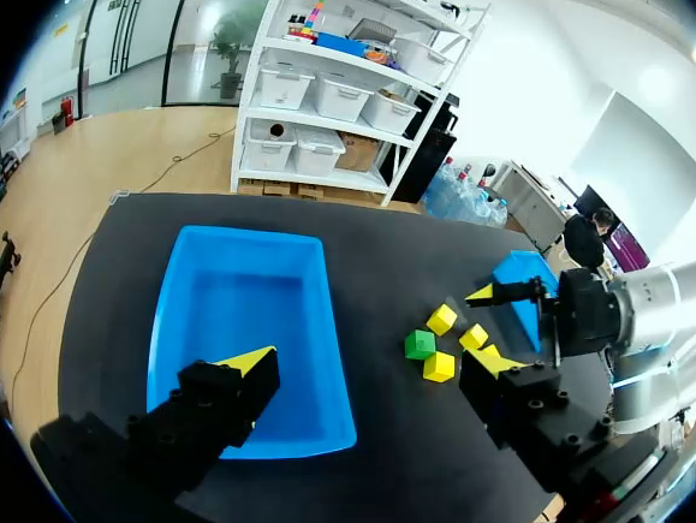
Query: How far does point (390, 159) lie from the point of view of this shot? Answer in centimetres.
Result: Around 181.9 cm
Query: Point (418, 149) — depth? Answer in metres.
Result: Around 1.626 m
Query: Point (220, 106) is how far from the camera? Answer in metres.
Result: Around 2.217 m
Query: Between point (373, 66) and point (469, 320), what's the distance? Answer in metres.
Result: Around 1.326 m
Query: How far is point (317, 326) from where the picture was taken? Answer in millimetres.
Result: Around 254 mm
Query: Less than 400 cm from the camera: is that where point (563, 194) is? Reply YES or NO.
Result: YES
